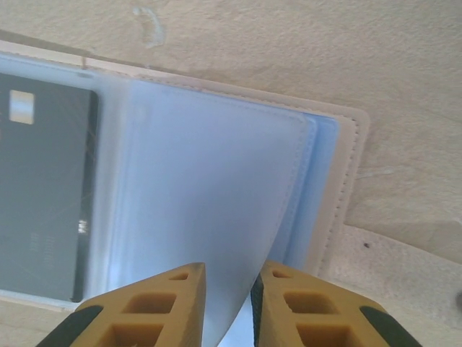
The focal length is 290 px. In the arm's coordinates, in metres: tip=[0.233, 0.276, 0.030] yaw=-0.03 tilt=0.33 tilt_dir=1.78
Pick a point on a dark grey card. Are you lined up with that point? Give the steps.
Dark grey card: pixel (43, 195)
Going straight down, the gripper lands at: (233, 259)
Offset right in the image ≈ -0.075 m
Offset up in the image ≈ 0.023 m
Image right, in the arm's axes = (cos(yaw), sin(yaw)) = (cos(-0.03), sin(-0.03)) = (1.000, -0.030)
Image up, in the arm's axes = (-sin(yaw), cos(yaw)) = (0.030, 1.000)
Move = offset right × image right + offset up × image up = -0.075 × (1.000, -0.030) + 0.023 × (0.030, 1.000) = (-0.074, 0.025) m
New position = tip + move = (0.233, 0.276) + (-0.074, 0.025) = (0.159, 0.301) m
Length of the move = √((-0.074)² + 0.025²) = 0.078 m
Lined up (within 0.02 m)? 0.078 ≥ 0.02, so no
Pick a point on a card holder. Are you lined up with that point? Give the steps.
Card holder: pixel (216, 166)
Going straight down, the gripper lands at: (233, 259)
Offset right in the image ≈ -0.006 m
Offset up in the image ≈ 0.035 m
Image right, in the arm's axes = (cos(yaw), sin(yaw)) = (cos(-0.03), sin(-0.03)) = (1.000, -0.030)
Image up, in the arm's axes = (-sin(yaw), cos(yaw)) = (0.030, 1.000)
Move = offset right × image right + offset up × image up = -0.006 × (1.000, -0.030) + 0.035 × (0.030, 1.000) = (-0.005, 0.035) m
New position = tip + move = (0.233, 0.276) + (-0.005, 0.035) = (0.228, 0.311) m
Length of the move = √((-0.005)² + 0.035²) = 0.035 m
Lined up (within 0.02 m)? 0.035 ≥ 0.02, so no
